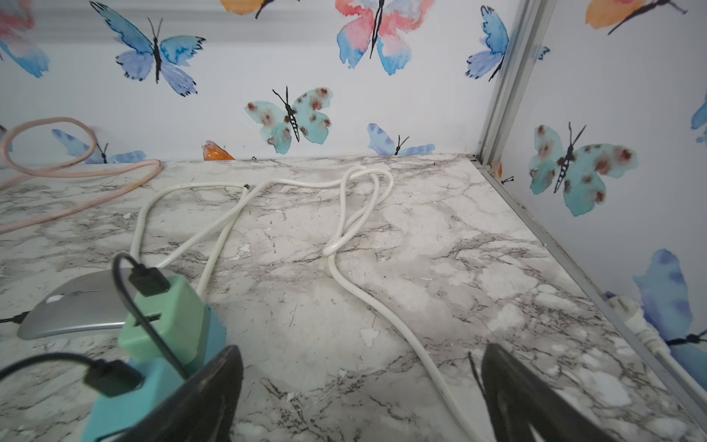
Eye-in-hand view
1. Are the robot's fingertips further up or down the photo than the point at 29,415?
up
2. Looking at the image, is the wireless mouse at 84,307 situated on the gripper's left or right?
left
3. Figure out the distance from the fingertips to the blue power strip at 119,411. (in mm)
105 millimetres
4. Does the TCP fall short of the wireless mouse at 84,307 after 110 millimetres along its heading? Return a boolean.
false
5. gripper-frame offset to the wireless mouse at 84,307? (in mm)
left: 220 millimetres, then down: 60 millimetres, then forward: 84 millimetres
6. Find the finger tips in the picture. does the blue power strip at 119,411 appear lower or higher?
lower
